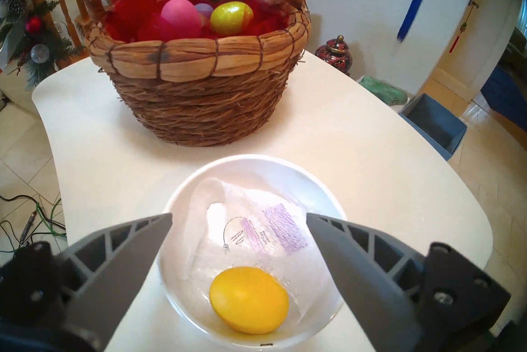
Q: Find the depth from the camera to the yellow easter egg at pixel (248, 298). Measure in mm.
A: It's 126 mm away.
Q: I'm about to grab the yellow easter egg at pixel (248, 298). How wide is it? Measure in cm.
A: Probably around 5.0 cm.
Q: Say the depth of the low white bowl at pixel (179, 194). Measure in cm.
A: The depth is 16.6 cm.
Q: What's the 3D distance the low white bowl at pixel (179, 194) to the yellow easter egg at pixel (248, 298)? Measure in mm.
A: My estimate is 86 mm.
